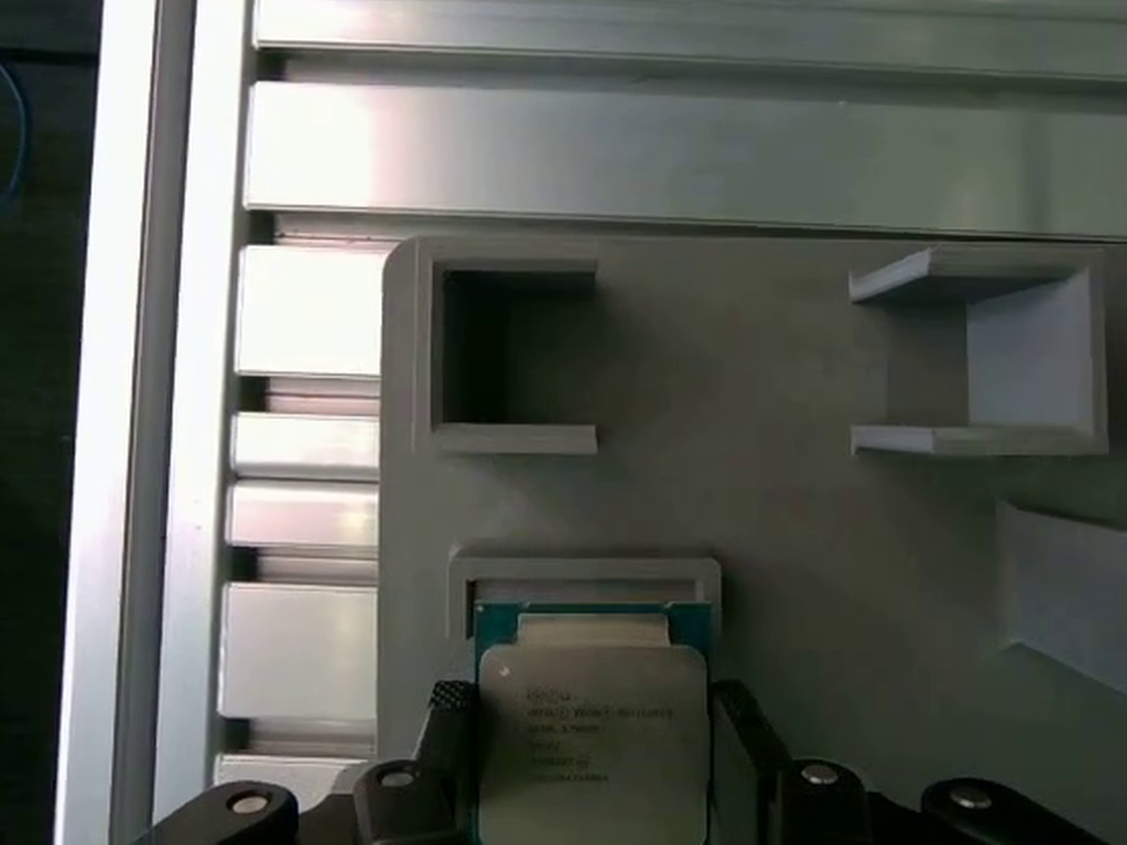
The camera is 18.9 cm above the work surface.
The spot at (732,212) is 0.0 cm above the work surface.
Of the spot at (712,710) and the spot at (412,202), the spot at (712,710) is higher.
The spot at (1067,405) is 4.0 cm above the work surface.
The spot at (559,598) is 2.2 cm above the work surface.
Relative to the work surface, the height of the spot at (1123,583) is 4.4 cm.
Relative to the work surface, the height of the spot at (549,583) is 2.0 cm.
